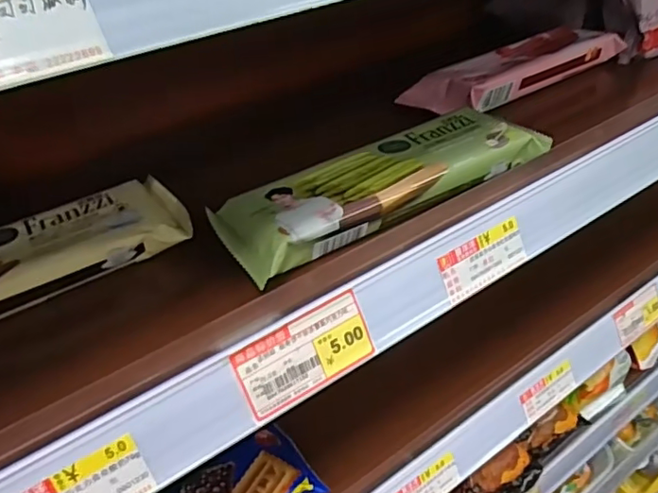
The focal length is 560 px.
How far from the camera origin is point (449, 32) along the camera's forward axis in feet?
1.834

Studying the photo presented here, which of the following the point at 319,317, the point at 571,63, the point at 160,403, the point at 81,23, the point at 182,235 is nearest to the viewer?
the point at 81,23

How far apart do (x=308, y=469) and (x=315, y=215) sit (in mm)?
214

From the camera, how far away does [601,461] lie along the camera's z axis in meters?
0.744

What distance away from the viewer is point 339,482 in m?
0.416

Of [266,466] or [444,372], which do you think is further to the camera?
[444,372]

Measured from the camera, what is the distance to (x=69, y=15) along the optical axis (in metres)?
0.162

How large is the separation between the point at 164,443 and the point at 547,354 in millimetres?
352

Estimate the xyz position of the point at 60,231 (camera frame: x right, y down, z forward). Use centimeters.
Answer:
(-14.9, -0.8, 32.4)

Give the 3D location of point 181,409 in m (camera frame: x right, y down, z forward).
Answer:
(-0.065, 0.073, 0.254)

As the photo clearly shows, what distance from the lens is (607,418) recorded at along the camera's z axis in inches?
24.56

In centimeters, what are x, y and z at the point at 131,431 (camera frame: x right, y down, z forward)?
(-8.4, 7.9, 24.5)

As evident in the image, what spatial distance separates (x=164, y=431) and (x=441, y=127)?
0.793 feet

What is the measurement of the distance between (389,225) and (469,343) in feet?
0.809

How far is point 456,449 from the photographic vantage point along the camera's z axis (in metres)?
0.436

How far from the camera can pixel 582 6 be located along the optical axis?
522mm

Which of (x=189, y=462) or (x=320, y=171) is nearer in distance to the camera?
(x=189, y=462)

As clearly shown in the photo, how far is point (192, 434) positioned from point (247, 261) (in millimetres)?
89

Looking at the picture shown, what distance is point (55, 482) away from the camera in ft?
0.762

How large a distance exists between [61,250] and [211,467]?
0.198 meters

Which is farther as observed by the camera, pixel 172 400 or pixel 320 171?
pixel 320 171

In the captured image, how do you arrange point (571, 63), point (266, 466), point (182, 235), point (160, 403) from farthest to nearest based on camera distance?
point (571, 63), point (266, 466), point (182, 235), point (160, 403)

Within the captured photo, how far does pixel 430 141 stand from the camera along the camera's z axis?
34.6 cm
